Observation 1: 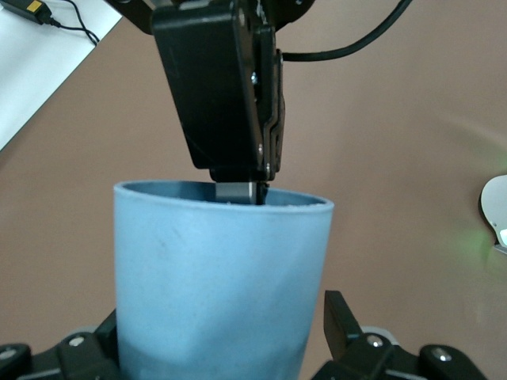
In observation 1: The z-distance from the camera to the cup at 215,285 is 9.0 centimeters.
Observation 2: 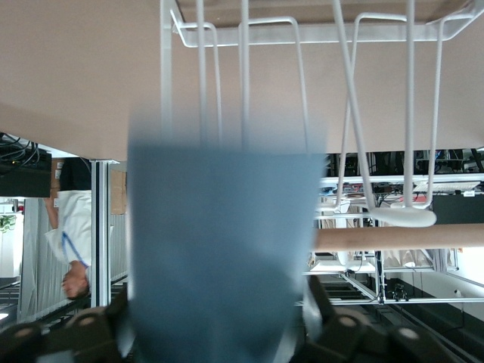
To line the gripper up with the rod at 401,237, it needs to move 9.8 centimeters right.
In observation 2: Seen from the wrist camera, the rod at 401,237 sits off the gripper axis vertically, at 3.3 centimeters up.
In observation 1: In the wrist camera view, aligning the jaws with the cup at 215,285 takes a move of 0.2 centimeters left and 4.1 centimeters up.
